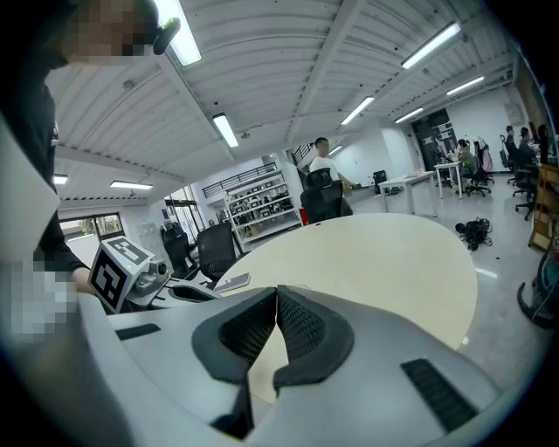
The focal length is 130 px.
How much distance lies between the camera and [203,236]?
1.305m

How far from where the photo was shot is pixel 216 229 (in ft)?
4.126

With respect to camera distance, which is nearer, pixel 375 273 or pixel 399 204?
pixel 375 273

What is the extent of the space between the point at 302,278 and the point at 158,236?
227.76 inches

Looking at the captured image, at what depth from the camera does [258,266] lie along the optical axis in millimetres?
638

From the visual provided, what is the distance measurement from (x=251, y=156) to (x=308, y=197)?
378.1 centimetres

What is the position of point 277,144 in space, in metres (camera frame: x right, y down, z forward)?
(-0.032, -2.672, 4.166)

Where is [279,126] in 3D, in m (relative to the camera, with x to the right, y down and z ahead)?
(0.023, -2.650, 3.180)

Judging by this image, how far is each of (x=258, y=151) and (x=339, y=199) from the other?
12.595ft

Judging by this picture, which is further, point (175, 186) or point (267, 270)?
point (175, 186)

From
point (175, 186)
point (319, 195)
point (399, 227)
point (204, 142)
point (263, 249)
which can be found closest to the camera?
point (399, 227)

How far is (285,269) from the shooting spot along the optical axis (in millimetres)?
534

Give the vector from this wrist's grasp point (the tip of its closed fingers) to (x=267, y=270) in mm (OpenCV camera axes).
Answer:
(-41, 165, 469)

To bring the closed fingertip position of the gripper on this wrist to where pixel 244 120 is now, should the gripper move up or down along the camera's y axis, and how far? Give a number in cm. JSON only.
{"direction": "up", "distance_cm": 233.1}

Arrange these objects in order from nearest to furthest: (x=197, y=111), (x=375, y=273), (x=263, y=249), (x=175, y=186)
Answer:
(x=375, y=273)
(x=263, y=249)
(x=197, y=111)
(x=175, y=186)

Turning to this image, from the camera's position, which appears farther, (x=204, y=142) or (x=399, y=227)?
(x=204, y=142)

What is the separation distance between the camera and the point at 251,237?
165.96 inches

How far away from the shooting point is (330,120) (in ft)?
10.942

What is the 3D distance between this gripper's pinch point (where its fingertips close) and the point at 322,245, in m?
0.567

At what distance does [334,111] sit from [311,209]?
350.6 cm

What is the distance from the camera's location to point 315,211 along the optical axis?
126.4 cm

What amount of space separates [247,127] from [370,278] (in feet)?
11.507

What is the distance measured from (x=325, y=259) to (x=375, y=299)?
0.264 meters

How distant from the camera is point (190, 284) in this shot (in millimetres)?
201

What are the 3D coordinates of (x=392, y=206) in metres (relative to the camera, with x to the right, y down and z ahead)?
(3.119, -0.425, 2.934)

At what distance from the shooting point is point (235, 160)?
13.580ft

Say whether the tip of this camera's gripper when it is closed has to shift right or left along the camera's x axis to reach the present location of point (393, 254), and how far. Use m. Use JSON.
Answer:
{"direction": "right", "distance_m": 0.384}
